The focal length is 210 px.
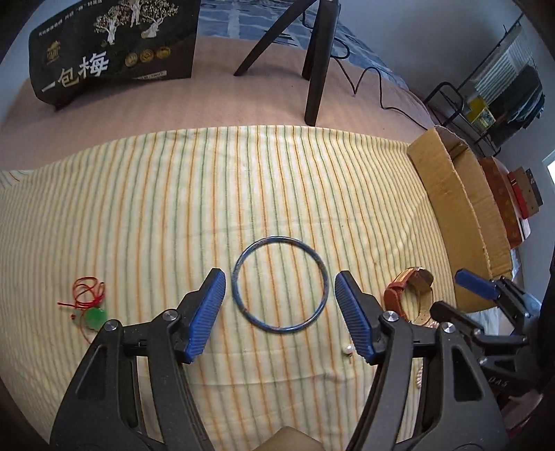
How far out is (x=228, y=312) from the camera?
0.13m

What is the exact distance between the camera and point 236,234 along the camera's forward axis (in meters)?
0.15

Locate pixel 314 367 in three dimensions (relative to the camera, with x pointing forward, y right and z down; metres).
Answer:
(0.125, 0.026, 0.107)

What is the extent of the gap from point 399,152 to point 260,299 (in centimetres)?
27.1

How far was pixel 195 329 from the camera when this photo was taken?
7.1 centimetres

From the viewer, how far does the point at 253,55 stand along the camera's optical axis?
0.21 metres

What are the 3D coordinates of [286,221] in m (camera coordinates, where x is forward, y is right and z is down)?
(0.166, 0.006, 0.002)

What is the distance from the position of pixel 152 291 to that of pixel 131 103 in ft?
0.66

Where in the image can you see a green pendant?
(88, 302)

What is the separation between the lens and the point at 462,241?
7.37 inches

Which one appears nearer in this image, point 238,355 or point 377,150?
point 238,355

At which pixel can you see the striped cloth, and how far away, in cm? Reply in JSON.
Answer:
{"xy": [243, 194], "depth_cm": 16.3}

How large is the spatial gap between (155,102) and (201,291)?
0.683 feet

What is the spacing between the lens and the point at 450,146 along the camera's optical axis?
268 millimetres

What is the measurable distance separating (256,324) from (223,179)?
11.0 cm

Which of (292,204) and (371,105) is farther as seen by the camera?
(371,105)

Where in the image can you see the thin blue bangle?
[280, 285]

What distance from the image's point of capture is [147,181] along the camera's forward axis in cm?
14.4

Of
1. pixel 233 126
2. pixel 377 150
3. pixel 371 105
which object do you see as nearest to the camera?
pixel 233 126

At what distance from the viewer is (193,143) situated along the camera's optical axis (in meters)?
0.17
